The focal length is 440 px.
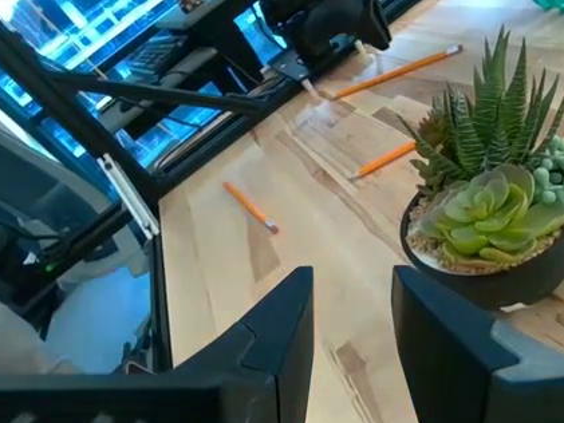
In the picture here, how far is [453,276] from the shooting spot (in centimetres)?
22.3

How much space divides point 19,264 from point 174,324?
436 millimetres

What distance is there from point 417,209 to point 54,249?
71.4 cm

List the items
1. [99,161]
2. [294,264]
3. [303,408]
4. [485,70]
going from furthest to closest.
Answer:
[99,161] → [294,264] → [485,70] → [303,408]

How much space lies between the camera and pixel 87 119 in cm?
66.3

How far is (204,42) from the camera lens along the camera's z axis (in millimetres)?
1117

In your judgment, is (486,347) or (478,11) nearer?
(486,347)

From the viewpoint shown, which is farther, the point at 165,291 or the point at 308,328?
the point at 165,291

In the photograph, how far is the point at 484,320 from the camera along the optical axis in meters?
0.07

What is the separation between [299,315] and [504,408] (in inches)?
1.38

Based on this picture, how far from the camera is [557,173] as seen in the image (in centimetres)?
22.9

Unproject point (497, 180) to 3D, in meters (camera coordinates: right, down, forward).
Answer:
(0.115, -0.017, 0.222)

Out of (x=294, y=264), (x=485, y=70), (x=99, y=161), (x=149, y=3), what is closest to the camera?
(x=485, y=70)

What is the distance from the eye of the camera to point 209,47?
1.13 m

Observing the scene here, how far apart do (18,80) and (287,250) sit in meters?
0.46

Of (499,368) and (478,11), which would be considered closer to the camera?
(499,368)

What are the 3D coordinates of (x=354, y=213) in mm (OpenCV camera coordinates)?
(70, 2, 409)

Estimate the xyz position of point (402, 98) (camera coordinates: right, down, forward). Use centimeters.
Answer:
(14.6, -13.6, 51.2)

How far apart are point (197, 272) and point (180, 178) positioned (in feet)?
0.91

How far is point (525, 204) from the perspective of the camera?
211 mm

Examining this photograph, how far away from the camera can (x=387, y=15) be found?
2.306 ft

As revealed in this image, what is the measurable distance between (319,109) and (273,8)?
169mm

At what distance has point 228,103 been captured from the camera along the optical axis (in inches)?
27.78
